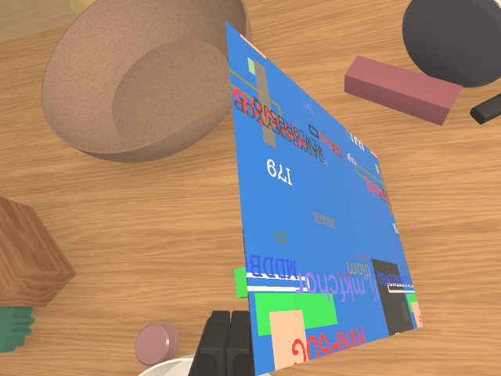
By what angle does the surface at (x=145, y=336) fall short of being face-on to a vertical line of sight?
0 degrees
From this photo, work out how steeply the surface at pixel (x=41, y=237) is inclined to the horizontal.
90 degrees
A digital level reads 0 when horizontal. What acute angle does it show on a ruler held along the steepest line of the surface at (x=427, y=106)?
90 degrees
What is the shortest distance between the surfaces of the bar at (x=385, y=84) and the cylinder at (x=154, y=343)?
9.9 inches
